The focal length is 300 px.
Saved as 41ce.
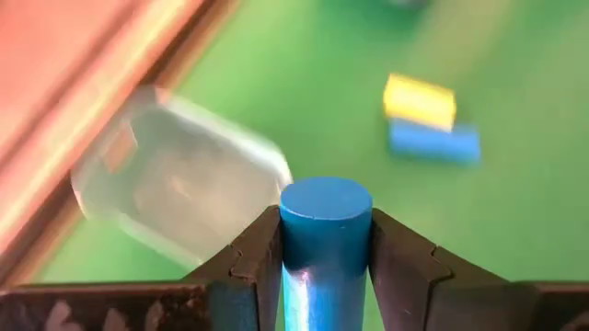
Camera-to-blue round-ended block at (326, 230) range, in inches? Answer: 3.2in.
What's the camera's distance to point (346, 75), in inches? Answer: 12.0in.
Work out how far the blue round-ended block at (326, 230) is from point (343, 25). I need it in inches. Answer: 11.9in.
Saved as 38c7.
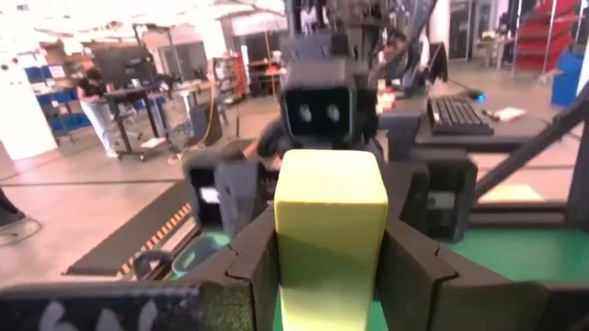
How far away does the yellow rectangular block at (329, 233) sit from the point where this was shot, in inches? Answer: 3.2in.
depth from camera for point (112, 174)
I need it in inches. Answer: 143.4in.
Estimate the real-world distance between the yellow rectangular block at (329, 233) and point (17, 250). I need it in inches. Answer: 126.3in.
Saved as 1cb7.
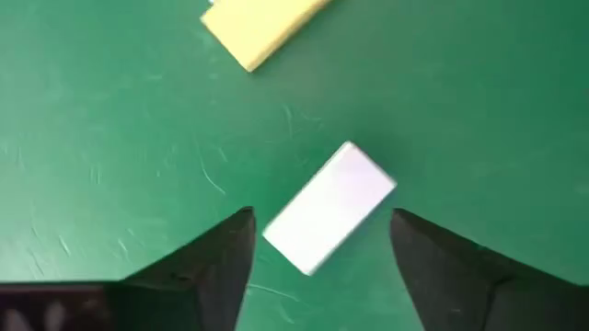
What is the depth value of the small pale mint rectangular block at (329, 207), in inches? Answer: 5.4in.
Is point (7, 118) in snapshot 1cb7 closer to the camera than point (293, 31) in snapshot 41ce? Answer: Yes.
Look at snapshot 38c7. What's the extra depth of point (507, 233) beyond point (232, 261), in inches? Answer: 17.8in.
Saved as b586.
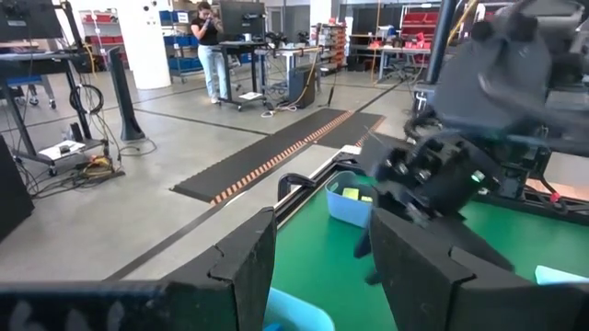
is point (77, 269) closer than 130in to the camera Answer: Yes.
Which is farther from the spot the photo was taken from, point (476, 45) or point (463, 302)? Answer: Point (476, 45).
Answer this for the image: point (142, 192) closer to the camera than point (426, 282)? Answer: No.
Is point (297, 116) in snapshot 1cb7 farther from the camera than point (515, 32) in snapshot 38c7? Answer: No.
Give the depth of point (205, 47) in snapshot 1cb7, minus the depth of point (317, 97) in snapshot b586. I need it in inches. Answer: -188.4in.
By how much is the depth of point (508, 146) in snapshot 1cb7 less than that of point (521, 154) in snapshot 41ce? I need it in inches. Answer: 4.8in.
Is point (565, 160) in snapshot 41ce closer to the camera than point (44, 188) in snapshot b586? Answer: Yes.
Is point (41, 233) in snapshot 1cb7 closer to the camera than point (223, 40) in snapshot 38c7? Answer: Yes.
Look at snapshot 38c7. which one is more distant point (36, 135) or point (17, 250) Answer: Point (36, 135).
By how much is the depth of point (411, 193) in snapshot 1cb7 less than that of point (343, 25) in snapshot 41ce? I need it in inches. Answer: 7.0in.
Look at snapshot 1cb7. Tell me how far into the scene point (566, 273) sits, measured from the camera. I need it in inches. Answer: 5.9in.
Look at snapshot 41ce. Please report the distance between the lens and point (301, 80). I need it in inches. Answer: 12.1in.
